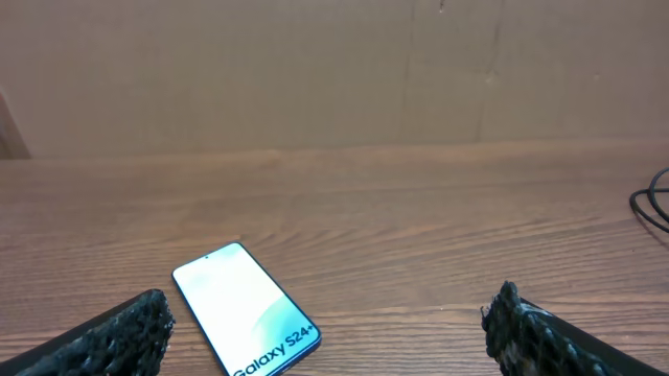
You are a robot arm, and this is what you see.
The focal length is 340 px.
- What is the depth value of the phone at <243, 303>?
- ~29.8 centimeters.
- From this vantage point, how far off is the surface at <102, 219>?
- ~43.1 centimeters.
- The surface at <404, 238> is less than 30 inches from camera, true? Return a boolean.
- True
